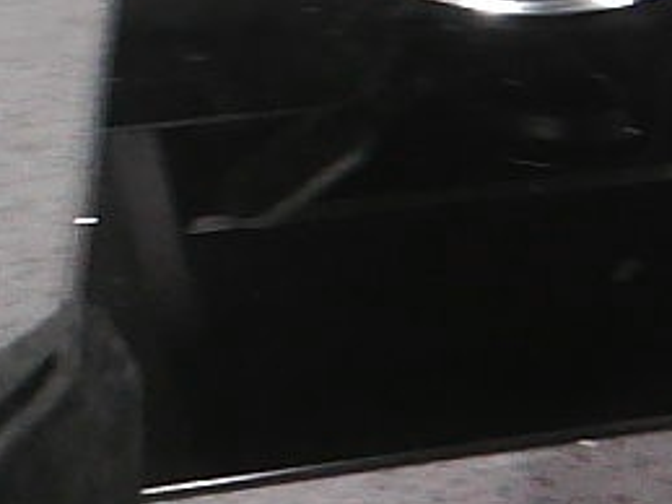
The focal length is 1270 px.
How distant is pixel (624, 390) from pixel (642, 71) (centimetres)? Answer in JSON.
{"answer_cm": 11.7}
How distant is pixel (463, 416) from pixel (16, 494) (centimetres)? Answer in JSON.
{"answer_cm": 23.5}
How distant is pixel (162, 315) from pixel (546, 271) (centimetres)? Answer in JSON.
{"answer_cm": 10.2}
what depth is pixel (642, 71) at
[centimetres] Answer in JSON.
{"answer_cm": 38.8}
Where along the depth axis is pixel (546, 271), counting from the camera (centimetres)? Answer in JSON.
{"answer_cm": 34.4}
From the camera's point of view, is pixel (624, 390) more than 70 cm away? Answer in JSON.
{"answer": false}
